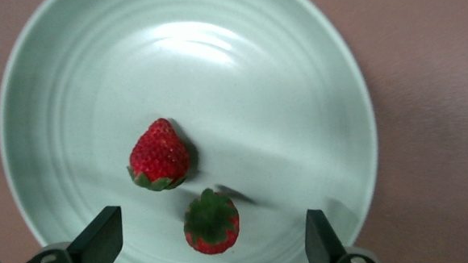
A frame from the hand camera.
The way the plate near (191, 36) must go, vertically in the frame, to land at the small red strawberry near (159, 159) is down.
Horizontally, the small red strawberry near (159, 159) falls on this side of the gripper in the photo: left
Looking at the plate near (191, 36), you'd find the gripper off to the right in this shot.
